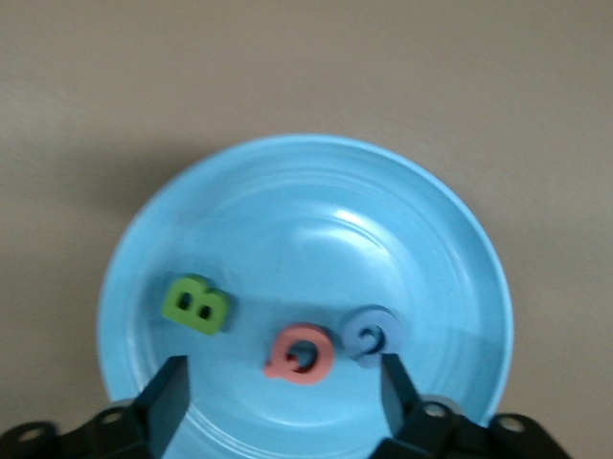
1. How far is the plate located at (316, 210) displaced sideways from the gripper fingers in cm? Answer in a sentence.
To line the gripper up with the plate located at (316, 210), it needs to move 1.5 centimeters to the right.
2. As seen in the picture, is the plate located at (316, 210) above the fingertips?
Yes.
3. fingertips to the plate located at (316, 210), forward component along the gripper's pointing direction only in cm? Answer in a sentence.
Projected onto the approach axis, the distance from the fingertips to the plate located at (316, 210) comes to 3.2 centimeters.
